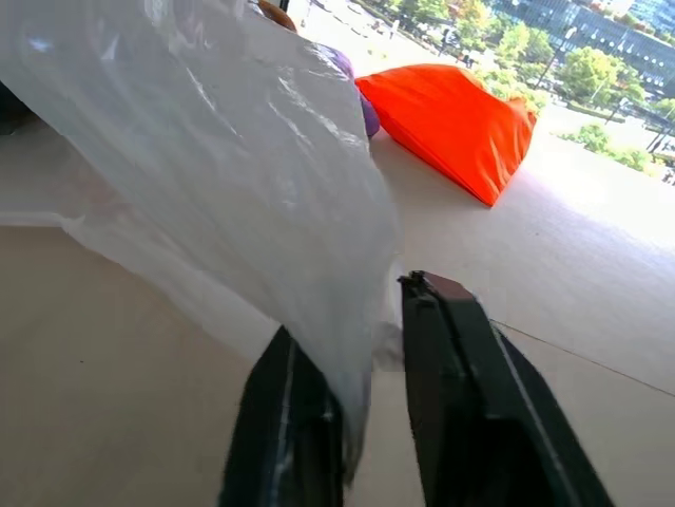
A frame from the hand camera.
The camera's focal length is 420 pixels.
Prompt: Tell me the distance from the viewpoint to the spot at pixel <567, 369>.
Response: about 7.3 in

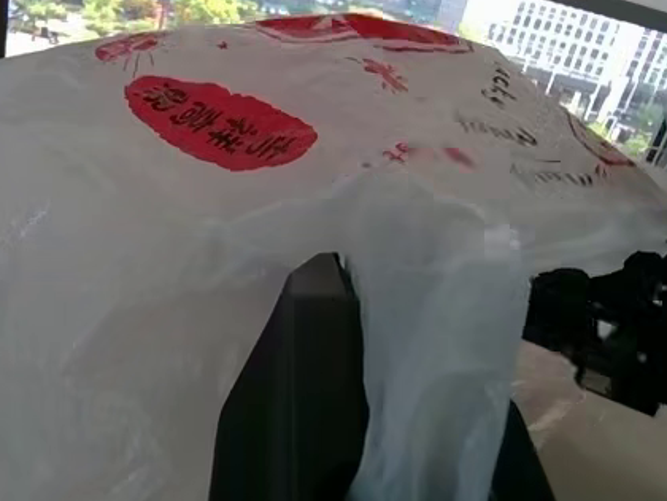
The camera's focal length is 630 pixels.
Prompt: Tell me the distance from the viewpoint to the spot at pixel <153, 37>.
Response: about 7.1 in

